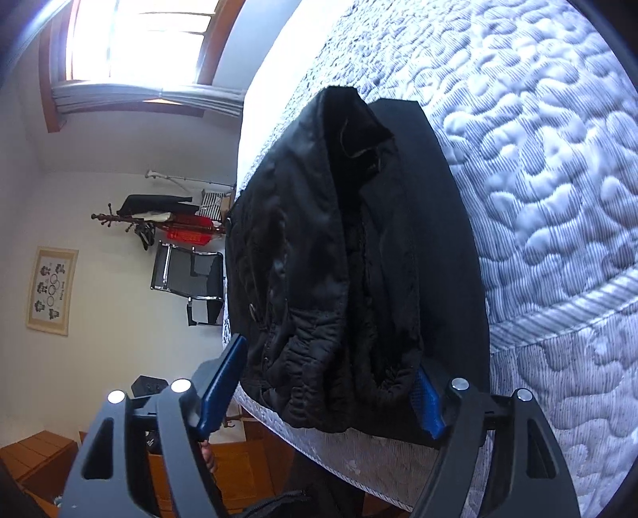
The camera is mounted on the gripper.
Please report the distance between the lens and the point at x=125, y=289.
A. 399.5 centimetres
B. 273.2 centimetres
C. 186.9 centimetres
C. 186.9 centimetres
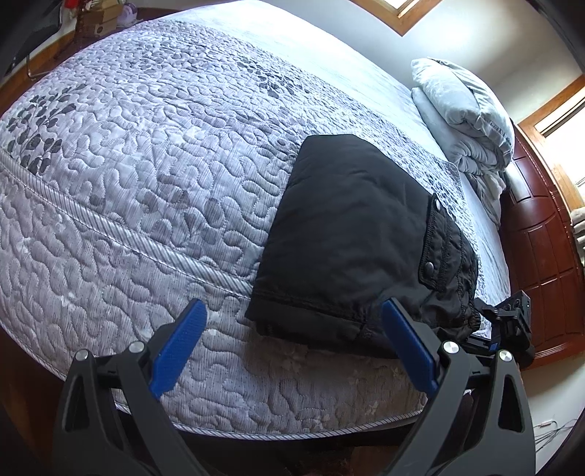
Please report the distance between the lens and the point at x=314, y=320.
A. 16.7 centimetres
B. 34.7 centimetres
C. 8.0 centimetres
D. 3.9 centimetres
A. 16.7 centimetres
